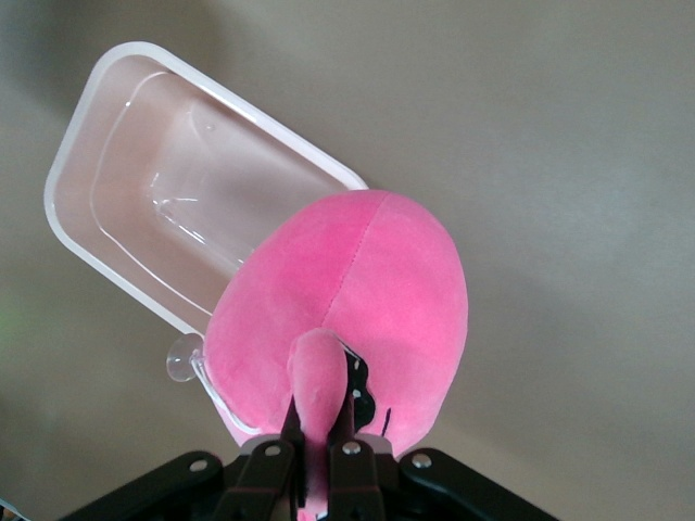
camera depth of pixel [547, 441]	0.534 meters
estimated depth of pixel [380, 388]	0.182 meters
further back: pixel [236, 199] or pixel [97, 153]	pixel [236, 199]
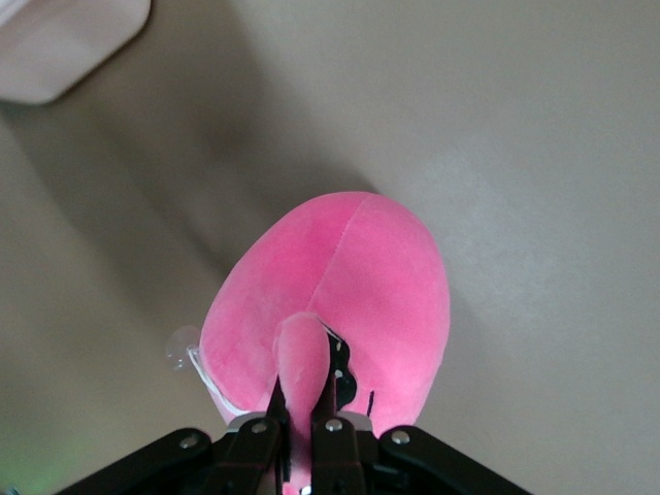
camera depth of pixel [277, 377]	0.150 meters
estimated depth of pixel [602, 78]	0.338 meters
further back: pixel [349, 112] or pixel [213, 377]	pixel [349, 112]
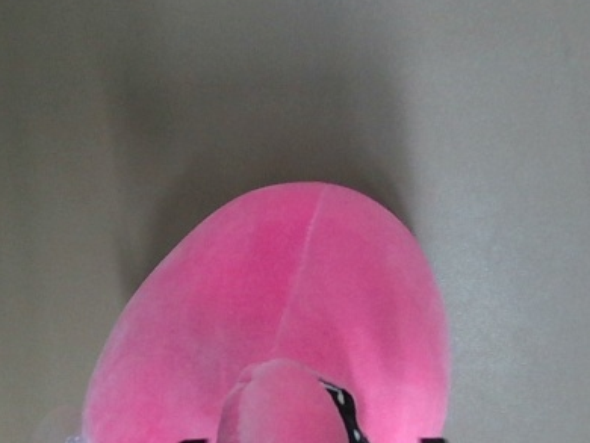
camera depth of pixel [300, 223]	0.228 meters
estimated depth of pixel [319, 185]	0.257 meters
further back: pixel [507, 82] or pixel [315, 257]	pixel [507, 82]
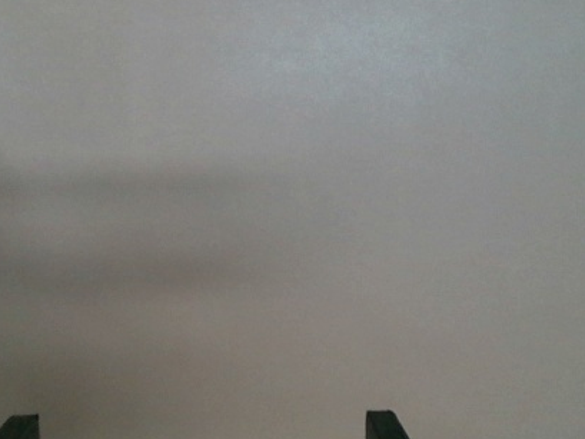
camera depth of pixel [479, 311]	0.647 meters
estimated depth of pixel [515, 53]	0.591 meters
